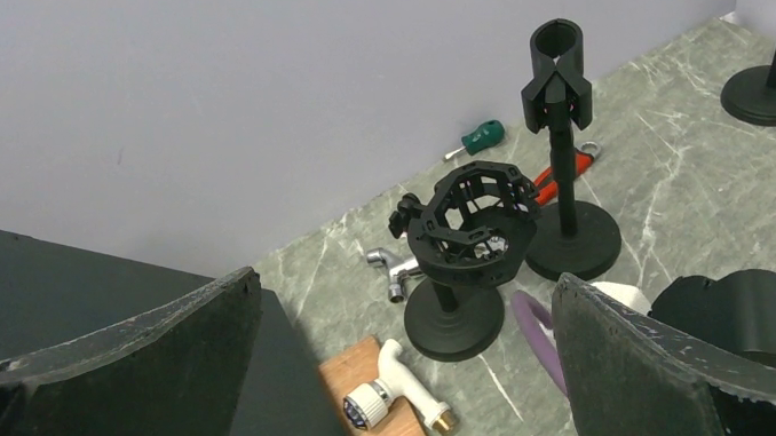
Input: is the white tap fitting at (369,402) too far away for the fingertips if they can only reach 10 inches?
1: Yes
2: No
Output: 1
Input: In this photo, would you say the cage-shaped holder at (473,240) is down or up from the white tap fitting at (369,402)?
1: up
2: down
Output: 1
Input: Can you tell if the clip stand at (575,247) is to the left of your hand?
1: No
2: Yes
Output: 1
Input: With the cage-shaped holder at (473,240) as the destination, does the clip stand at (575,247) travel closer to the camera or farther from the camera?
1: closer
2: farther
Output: 1
